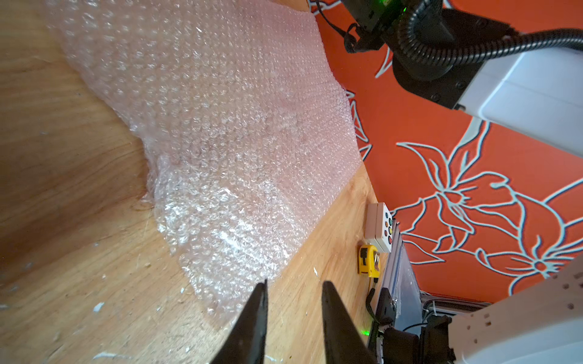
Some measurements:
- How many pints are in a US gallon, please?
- Eight pints
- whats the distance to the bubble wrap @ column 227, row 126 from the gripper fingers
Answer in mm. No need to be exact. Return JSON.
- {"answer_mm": 166}
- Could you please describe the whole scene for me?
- A wide-angle view looks down on a wooden tabletop partly covered by a clear, bubbly plastic sheet, with dark gripper fingers at the bottom edge. A white and black robot arm with a ribbed dark cable reaches in from the upper right. Behind it is a red-orange surface with pale flower-like line drawings, and a small yellow object and a whitish box sit near the table's edge.
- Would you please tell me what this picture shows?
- A sheet of bubble wrap lies on a wooden surface beneath a robot gripper, with part of a robot arm and a red-orange patterned backdrop nearby.
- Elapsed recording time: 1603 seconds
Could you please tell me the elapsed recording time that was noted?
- The elapsed recording time is 1603 seconds.
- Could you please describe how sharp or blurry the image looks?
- Fairly clear, slightly soft
